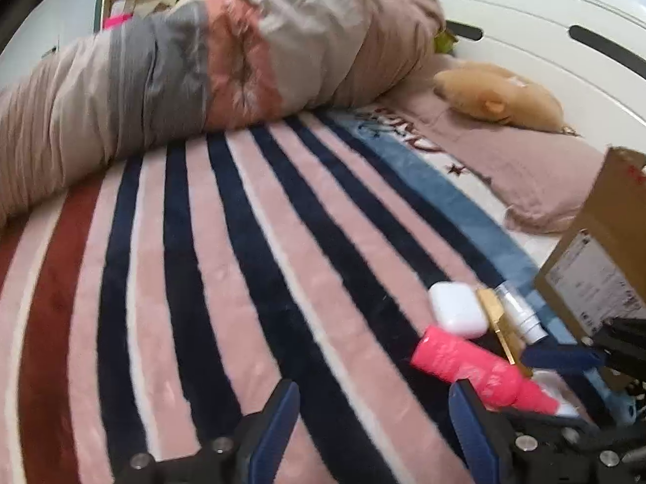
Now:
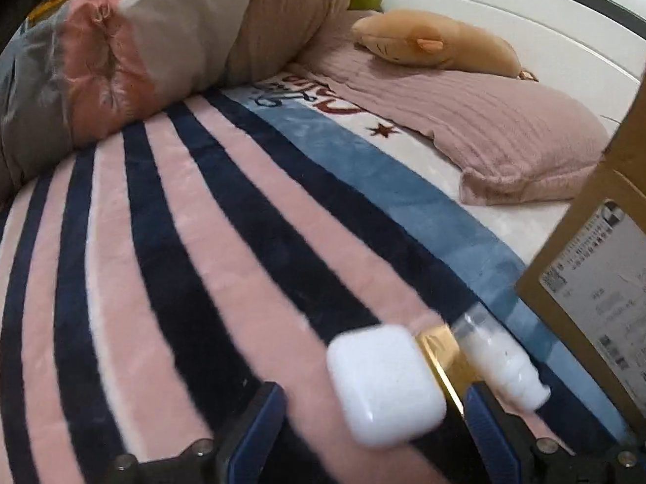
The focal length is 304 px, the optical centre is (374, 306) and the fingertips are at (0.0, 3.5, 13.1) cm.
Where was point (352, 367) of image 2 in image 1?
[446, 301]
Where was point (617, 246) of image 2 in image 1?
[588, 256]
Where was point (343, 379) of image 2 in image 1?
[441, 308]
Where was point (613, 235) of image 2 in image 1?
[586, 249]
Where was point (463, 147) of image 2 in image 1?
[510, 190]
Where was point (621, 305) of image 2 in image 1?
[592, 291]
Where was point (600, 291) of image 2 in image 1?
[580, 282]
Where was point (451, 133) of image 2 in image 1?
[503, 179]
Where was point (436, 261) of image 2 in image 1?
[487, 259]
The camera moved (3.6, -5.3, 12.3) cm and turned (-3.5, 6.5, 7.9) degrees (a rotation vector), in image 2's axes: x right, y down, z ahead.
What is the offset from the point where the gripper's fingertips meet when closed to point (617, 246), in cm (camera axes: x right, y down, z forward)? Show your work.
In image 1: (588, 256)
Lens distortion: too large to triangulate
Depth ≈ 11.4 cm
Right of the camera ≈ 12.3 cm
Down from the camera ≈ -3.0 cm
Offset = (right, down, depth) - fingertips = (12.3, -3.0, 11.4) - (0.0, 3.5, 13.1) = (12.3, -6.5, -1.7) cm
If I closed now, would that point be between the fingertips? no
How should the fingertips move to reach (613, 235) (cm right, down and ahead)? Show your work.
In image 1: (586, 249)
Lens distortion: too large to triangulate
Depth ≈ 11.4 cm
Right of the camera ≈ 12.0 cm
Down from the camera ≈ -3.6 cm
Offset = (right, down, depth) - fingertips = (12.0, -3.6, 11.4) - (0.0, 3.5, 13.1) = (12.0, -7.1, -1.7) cm
If I closed now, would that point be between the fingertips? no
